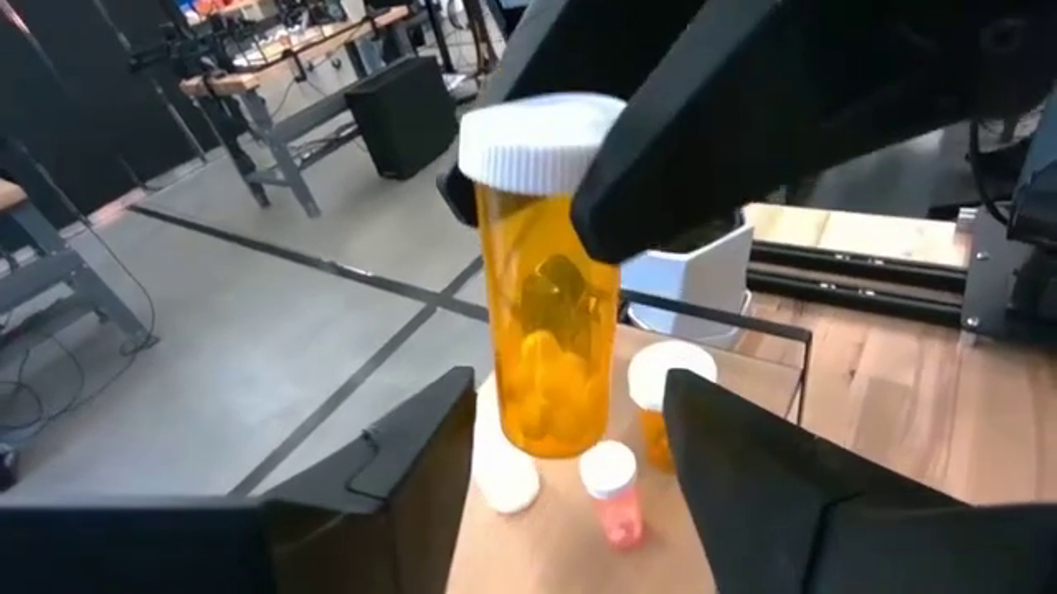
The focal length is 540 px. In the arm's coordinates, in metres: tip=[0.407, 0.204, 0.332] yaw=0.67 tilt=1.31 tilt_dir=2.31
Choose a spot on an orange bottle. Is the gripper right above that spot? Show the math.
Orange bottle: at (545, 314)
Going straight down, the gripper lands at: (581, 394)
Error right in the image ~ -0.002 m
Error up in the image ~ 0.003 m
Image right, in the arm's axes = (cos(yaw), sin(yaw)) = (cos(0.67), sin(0.67)) = (0.784, 0.621)
Image up, in the arm's axes = (-sin(yaw), cos(yaw)) = (-0.621, 0.784)
Move = error right * image right + error up * image up = -0.002 * (0.784, 0.621) + 0.003 * (-0.621, 0.784) = (-0.003, 0.001) m
Target = tip + move = (0.407, 0.204) + (-0.003, 0.001) = (0.404, 0.205) m
Distance to move = sqrt((-0.003)**2 + 0.001**2) = 0.003 m
Lined up (within 0.02 m)? 0.003 < 0.02, so yes
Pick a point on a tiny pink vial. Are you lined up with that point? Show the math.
Tiny pink vial: at (611, 479)
Going straight down, the gripper lands at: (581, 394)
Error right in the image ~ -0.007 m (measured parallel to the ground, though from here the point appears right of the landing spot)
Error up in the image ~ 0.075 m (measured parallel to the ground, though from here the point appears below the landing spot)
Image right, in the arm's axes = (cos(yaw), sin(yaw)) = (cos(0.67), sin(0.67)) = (0.784, 0.621)
Image up, in the arm's axes = (-sin(yaw), cos(yaw)) = (-0.621, 0.784)
Move = error right * image right + error up * image up = -0.007 * (0.784, 0.621) + 0.075 * (-0.621, 0.784) = (-0.052, 0.054) m
Target = tip + move = (0.407, 0.204) + (-0.052, 0.054) = (0.355, 0.258) m
Distance to move = sqrt((-0.052)**2 + 0.054**2) = 0.075 m
Lined up (within 0.02 m)? 0.075 >= 0.02, so no
